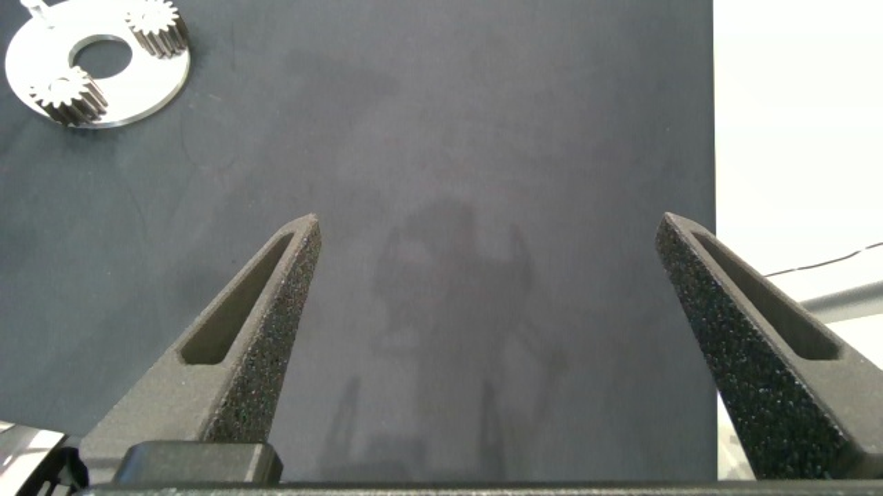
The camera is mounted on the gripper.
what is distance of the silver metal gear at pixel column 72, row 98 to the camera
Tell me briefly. The silver metal gear at pixel column 72, row 98 sits 0.344 m from the camera.
